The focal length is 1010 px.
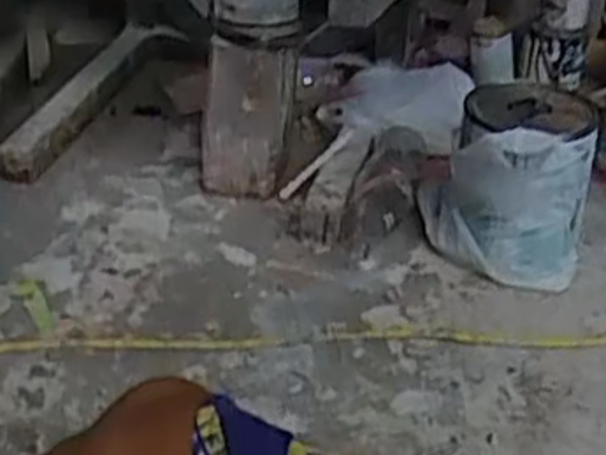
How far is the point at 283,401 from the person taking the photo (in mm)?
1107

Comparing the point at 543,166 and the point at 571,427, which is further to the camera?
the point at 543,166

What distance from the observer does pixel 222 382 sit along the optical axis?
1126mm

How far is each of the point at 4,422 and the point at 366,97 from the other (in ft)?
2.530

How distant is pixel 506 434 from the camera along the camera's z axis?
108.5cm

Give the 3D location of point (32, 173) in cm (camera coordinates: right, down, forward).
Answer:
(-39.0, -7.8, 143.4)

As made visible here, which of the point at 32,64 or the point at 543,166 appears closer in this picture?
the point at 543,166

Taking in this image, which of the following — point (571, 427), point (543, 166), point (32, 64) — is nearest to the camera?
point (571, 427)

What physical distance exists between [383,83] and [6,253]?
65.7 centimetres

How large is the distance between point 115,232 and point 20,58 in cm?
56.3

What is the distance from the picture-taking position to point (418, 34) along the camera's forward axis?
5.882 ft

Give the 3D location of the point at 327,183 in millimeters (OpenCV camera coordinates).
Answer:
(33, -60, 1384)

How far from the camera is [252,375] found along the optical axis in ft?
3.741

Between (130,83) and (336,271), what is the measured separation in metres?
0.570

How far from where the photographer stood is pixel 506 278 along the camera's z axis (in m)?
1.301

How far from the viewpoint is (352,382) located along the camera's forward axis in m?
1.129

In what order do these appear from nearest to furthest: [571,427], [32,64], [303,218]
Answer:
[571,427] → [303,218] → [32,64]

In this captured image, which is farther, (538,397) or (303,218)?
(303,218)

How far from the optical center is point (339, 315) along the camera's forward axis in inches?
48.37

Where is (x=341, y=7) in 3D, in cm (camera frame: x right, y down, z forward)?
(4.7, -26.9, 124.0)

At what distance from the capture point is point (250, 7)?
51.91 inches

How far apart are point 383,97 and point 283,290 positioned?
43.1cm

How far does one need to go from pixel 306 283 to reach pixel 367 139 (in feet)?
0.906
